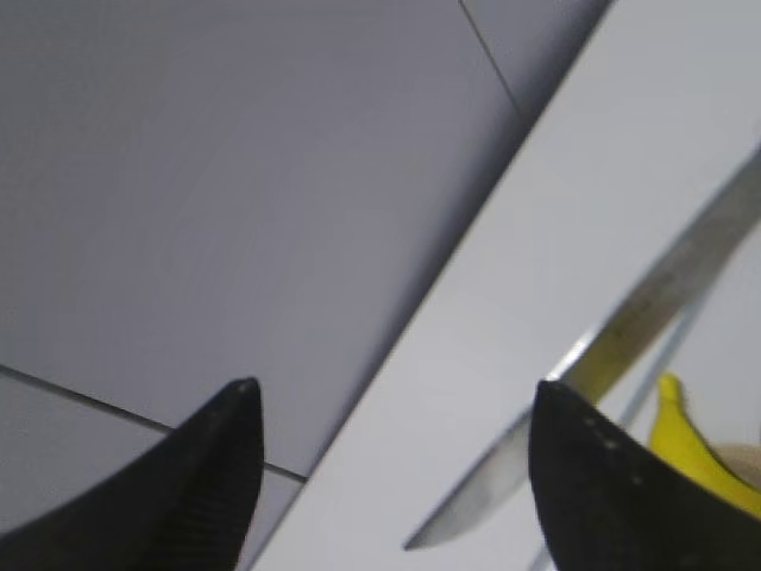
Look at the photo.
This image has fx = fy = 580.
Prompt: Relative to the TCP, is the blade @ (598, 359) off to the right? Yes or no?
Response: Yes

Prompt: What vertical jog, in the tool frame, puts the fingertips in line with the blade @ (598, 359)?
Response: 4.9 inches down

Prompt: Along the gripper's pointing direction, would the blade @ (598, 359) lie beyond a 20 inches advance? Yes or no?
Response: No

